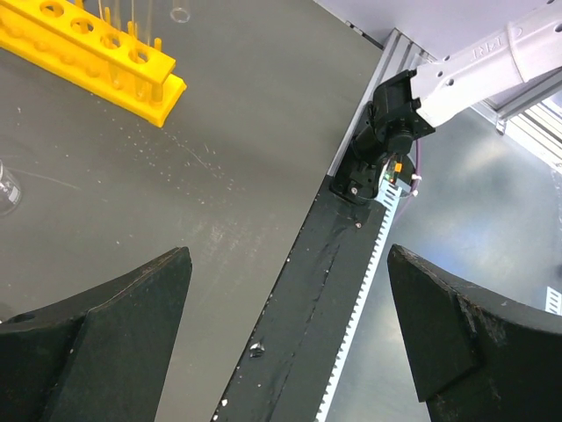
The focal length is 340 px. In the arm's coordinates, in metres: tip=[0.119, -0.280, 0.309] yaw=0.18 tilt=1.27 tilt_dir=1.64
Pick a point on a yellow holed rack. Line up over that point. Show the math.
Yellow holed rack: pixel (75, 44)
Going straight down, the gripper lands at: (205, 312)
Gap right in the picture ≈ -0.183 m
Gap up in the picture ≈ 0.282 m
Picture right, in the arm's axes = (cos(yaw), sin(yaw)) = (cos(0.18), sin(0.18)) = (0.984, 0.179)
Picture up, in the arm's axes = (-sin(yaw), cos(yaw)) = (-0.179, 0.984)
Move = gap right · picture right + gap up · picture up = -0.183 · (0.984, 0.179) + 0.282 · (-0.179, 0.984) = (-0.231, 0.245) m
New position = tip + move = (0.119, -0.280) + (-0.231, 0.245) = (-0.112, -0.035) m
Length of the move = √((-0.231)² + 0.245²) = 0.337 m
Lined up before the move (within 0.02 m)? 0.337 ≥ 0.02, so no
